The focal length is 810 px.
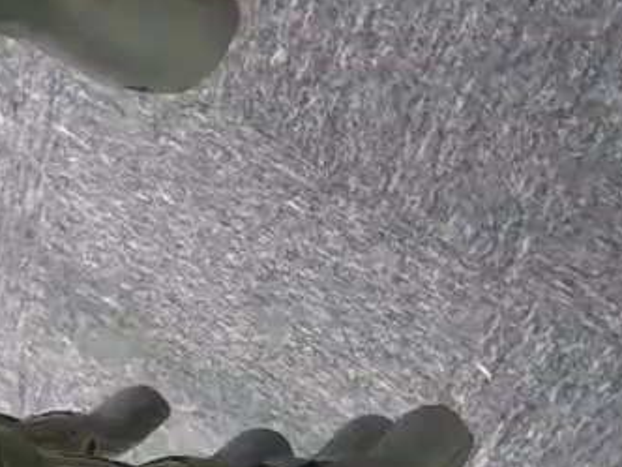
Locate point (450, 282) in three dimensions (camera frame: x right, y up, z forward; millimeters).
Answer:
(125, -46, 751)

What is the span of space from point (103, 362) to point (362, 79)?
0.546 meters

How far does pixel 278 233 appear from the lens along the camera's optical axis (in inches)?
32.26

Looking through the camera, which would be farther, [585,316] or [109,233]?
[109,233]

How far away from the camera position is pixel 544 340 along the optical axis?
28.71 inches

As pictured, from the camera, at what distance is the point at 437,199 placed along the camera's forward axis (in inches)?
28.46

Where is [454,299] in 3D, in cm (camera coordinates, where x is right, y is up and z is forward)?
(13.0, -6.2, 75.7)

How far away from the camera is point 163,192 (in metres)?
0.869

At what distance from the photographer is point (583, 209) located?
0.668 meters

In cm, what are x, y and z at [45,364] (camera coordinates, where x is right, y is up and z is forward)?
(-37.6, -18.5, 111.0)

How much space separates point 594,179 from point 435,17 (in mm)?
176

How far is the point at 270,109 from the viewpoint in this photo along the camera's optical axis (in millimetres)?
766

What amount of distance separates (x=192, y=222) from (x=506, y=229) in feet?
1.096

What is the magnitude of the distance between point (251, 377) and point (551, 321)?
1.167 feet

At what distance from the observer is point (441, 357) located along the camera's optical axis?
788 millimetres

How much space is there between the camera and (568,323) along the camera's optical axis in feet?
2.338

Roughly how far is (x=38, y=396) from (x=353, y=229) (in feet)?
2.074

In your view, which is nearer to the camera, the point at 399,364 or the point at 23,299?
the point at 399,364

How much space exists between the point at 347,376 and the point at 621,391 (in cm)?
27.0

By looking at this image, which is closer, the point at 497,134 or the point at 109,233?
the point at 497,134

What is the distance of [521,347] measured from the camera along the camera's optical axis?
74.3cm
